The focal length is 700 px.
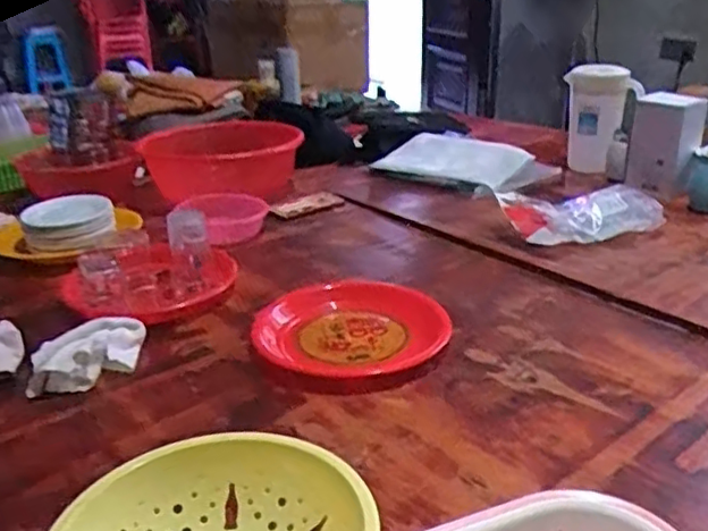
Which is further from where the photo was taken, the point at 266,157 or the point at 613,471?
the point at 266,157

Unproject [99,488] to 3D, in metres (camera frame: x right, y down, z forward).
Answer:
(-0.223, 0.196, 0.629)

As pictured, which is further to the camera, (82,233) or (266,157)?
(266,157)

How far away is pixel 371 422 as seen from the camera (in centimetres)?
80.3

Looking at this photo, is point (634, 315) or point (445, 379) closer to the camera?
point (445, 379)

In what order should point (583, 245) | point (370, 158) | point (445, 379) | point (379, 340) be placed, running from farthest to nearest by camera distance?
point (370, 158)
point (583, 245)
point (379, 340)
point (445, 379)

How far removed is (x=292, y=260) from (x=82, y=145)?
697 mm

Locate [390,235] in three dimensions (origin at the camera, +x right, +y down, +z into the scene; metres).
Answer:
(0.072, -0.059, 1.368)

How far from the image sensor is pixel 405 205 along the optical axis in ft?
5.135

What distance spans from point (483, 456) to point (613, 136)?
3.615 feet

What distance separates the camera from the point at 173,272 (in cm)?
120.7

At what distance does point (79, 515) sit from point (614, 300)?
29.84 inches

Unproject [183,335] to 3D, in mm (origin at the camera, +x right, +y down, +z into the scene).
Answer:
(-238, 98, 997)

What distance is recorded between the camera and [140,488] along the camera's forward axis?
645mm

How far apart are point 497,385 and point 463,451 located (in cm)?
16.0

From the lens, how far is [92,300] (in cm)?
113.7

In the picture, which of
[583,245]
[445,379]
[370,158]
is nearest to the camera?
[445,379]

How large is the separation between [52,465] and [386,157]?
1.173 m

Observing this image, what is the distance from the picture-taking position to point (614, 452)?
0.720 metres

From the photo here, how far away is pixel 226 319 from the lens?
106.4 centimetres

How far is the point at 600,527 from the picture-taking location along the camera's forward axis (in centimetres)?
49.1

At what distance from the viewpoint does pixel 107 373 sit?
0.895m

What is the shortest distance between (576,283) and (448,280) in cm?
20.5
